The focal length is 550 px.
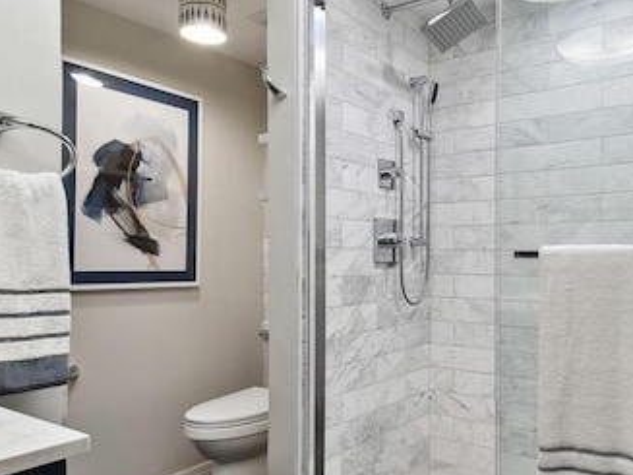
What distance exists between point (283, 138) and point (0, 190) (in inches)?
38.2

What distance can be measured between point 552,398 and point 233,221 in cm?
213

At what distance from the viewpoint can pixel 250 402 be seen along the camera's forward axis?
2.56m

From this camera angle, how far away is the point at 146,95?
107 inches

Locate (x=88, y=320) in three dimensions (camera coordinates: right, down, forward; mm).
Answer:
(-961, 364, 2519)

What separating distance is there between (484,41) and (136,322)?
6.82 feet

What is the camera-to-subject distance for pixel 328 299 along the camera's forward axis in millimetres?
2031

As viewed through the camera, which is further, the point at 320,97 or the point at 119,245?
the point at 119,245

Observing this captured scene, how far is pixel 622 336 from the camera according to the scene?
1.18 m

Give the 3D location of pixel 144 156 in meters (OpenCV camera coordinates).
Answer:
(-0.78, -0.38, 2.71)

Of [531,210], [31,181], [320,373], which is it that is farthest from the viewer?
[320,373]

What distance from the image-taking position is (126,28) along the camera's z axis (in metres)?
2.71

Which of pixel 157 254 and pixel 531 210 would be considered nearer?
pixel 531 210

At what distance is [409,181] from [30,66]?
1569 millimetres

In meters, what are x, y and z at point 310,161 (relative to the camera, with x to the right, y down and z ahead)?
(-0.01, -0.27, 2.00)

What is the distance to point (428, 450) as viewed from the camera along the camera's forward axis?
8.42 ft

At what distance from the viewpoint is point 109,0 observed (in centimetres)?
255

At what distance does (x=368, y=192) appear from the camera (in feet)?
7.47

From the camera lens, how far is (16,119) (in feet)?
4.44

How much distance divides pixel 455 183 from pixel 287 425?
53.1 inches

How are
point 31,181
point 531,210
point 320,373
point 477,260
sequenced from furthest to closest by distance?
1. point 477,260
2. point 320,373
3. point 531,210
4. point 31,181

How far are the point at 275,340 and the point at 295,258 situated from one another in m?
0.31
